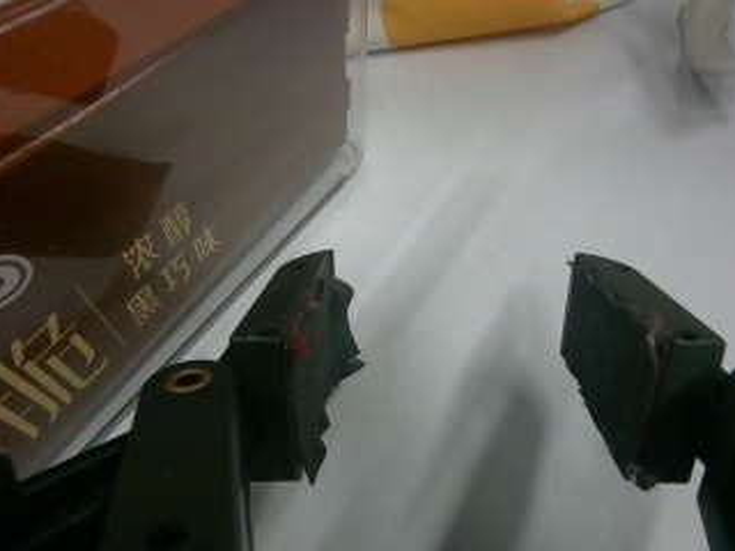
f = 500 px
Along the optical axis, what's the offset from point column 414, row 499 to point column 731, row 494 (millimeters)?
-44mm
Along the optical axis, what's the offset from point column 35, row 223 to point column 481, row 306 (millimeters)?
54mm
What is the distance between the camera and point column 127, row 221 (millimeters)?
89mm
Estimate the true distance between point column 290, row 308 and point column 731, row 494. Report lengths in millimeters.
63mm
